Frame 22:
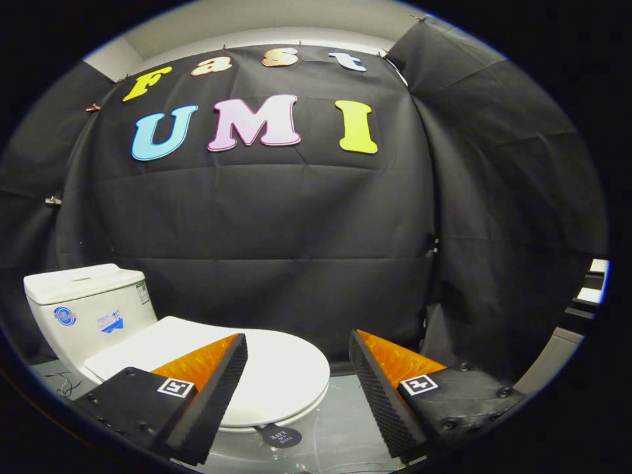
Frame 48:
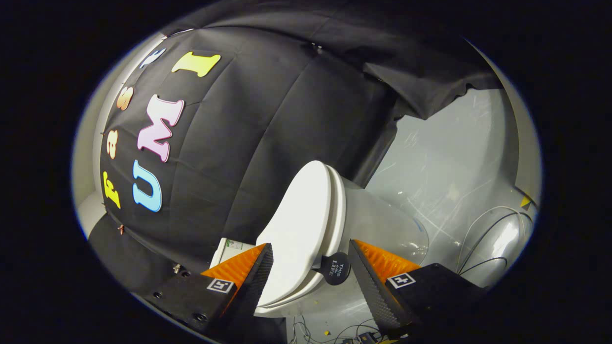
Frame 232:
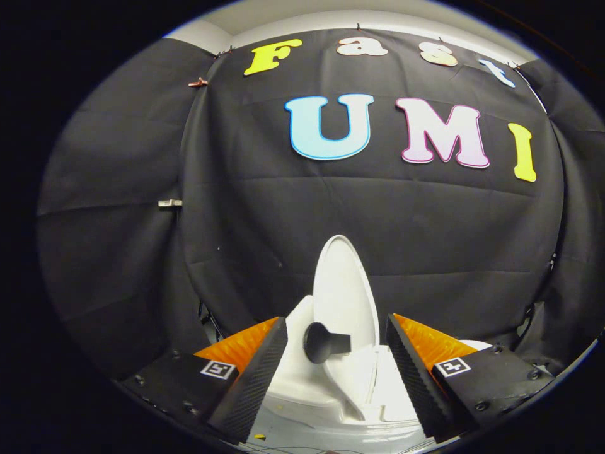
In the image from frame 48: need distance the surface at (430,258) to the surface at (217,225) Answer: ~91.5 centimetres
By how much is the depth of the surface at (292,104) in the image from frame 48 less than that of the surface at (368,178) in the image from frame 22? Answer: 13.7 centimetres
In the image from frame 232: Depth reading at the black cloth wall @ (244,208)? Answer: ~77.1 centimetres
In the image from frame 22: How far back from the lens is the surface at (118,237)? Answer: ~58.1 centimetres
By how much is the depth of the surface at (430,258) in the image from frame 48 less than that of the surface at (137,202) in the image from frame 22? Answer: 34.0 centimetres
